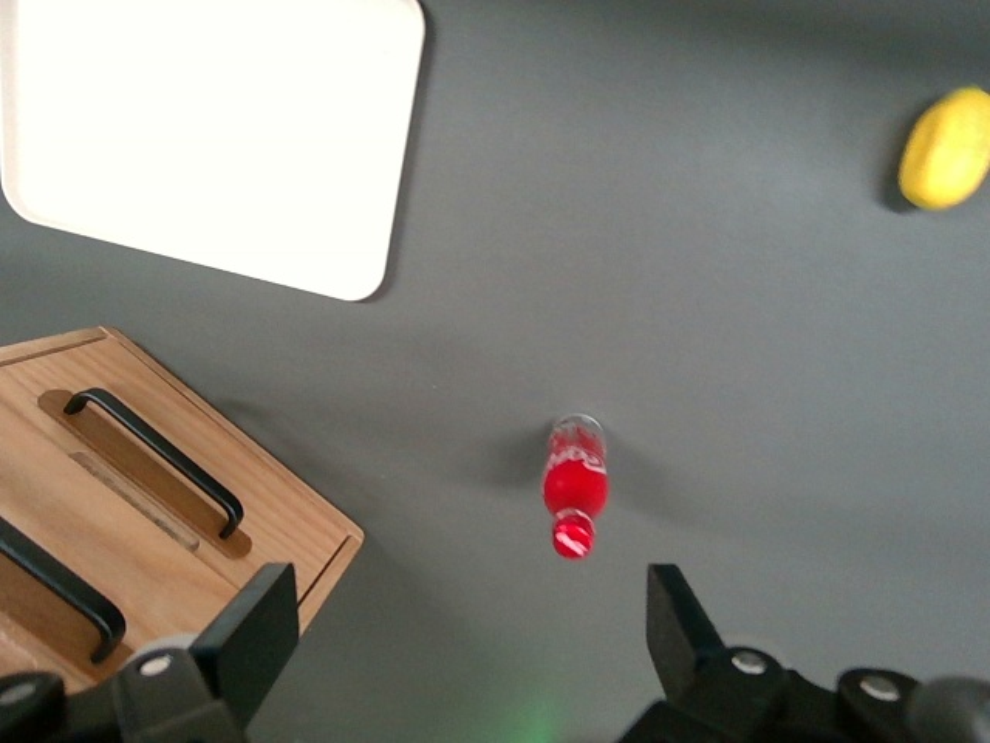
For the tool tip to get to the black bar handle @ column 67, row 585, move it 24.6 cm left, 9.5 cm down and 17.8 cm forward.
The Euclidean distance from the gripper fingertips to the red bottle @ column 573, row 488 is 30.2 cm.
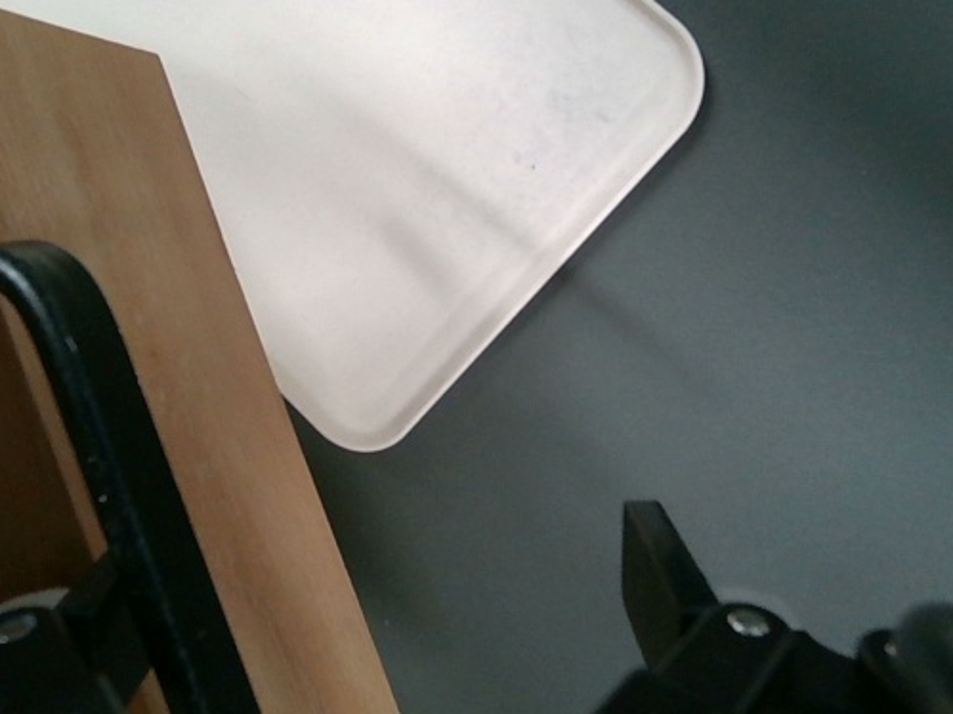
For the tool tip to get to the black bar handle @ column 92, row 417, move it 4.2 cm left, 3.6 cm up and 4.3 cm back.
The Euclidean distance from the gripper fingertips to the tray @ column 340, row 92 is 26.2 cm.
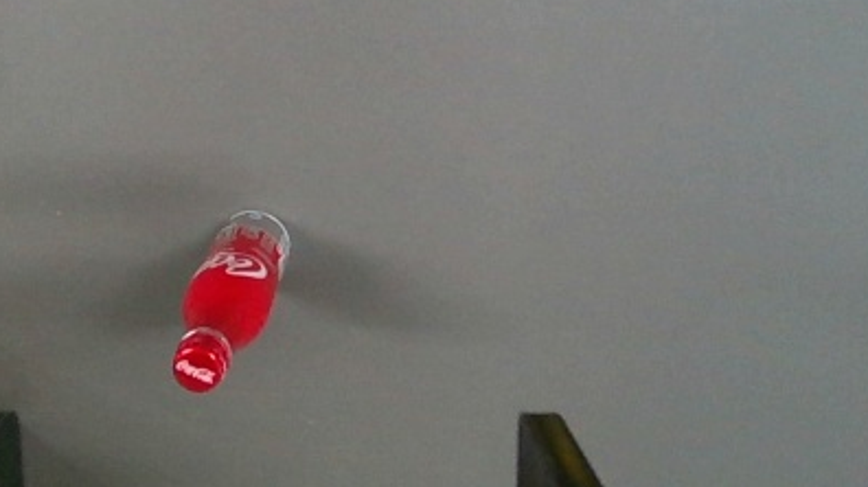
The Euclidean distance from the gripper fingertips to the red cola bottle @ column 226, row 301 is 33.6 cm.
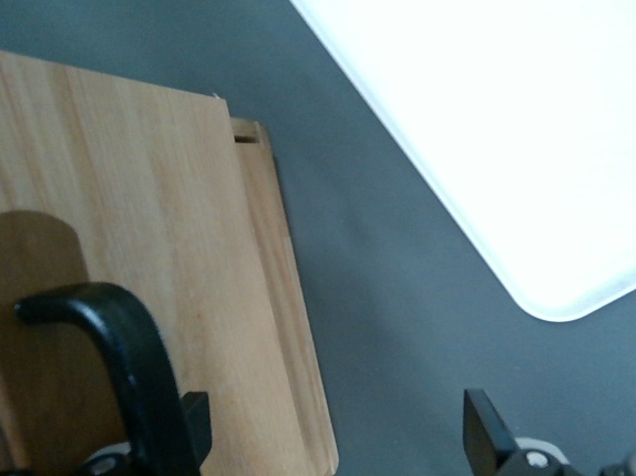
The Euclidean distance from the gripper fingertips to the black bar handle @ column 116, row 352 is 7.9 cm.
